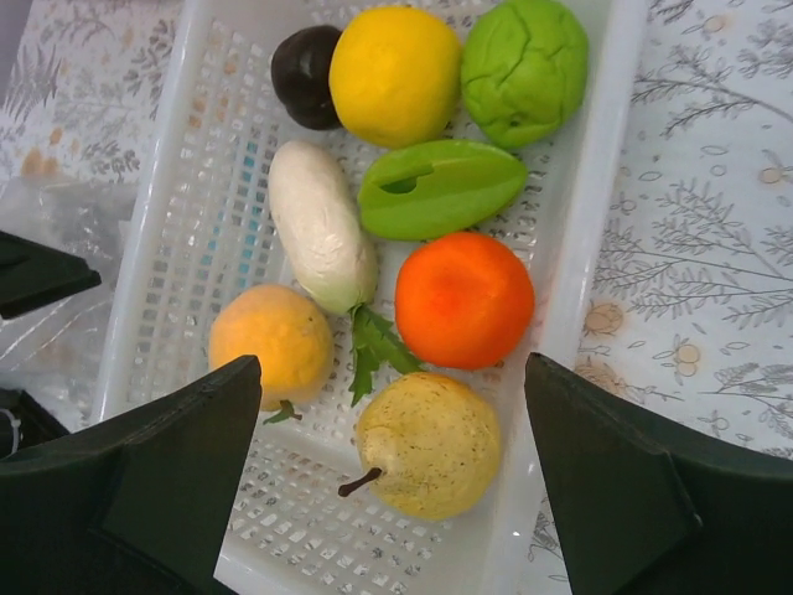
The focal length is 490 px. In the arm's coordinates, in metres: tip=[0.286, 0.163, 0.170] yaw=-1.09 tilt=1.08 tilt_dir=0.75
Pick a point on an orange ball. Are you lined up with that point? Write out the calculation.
Orange ball: pixel (464, 303)
Going straight down, the gripper lands at: (493, 369)
Gap right in the picture: about -0.010 m
Gap up in the picture: about 0.032 m
Picture right, in the arm's axes = (cos(yaw), sin(yaw)) = (cos(-1.09), sin(-1.09)) = (0.462, -0.887)
Picture up, in the arm's axes = (-sin(yaw), cos(yaw)) = (0.887, 0.462)
Move = gap right * picture right + gap up * picture up = -0.010 * (0.462, -0.887) + 0.032 * (0.887, 0.462) = (0.024, 0.024) m
Goal = tip + move = (0.286, 0.163) + (0.024, 0.024) = (0.310, 0.187) m
Distance to move = sqrt(0.024^2 + 0.024^2) = 0.034 m
Lined up (within 0.02 m)? 0.034 >= 0.02, so no
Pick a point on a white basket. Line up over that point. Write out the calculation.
White basket: pixel (202, 244)
Going straight down, the gripper lands at: (493, 369)
Gap right in the picture: about -0.167 m
Gap up in the picture: about 0.076 m
Picture right, in the arm's axes = (cos(yaw), sin(yaw)) = (cos(-1.09), sin(-1.09)) = (0.462, -0.887)
Picture up, in the arm's axes = (-sin(yaw), cos(yaw)) = (0.887, 0.462)
Move = gap right * picture right + gap up * picture up = -0.167 * (0.462, -0.887) + 0.076 * (0.887, 0.462) = (-0.010, 0.183) m
Goal = tip + move = (0.286, 0.163) + (-0.010, 0.183) = (0.276, 0.346) m
Distance to move = sqrt((-0.010)^2 + 0.183^2) = 0.183 m
Lined up before the move (within 0.02 m)? 0.183 >= 0.02, so no
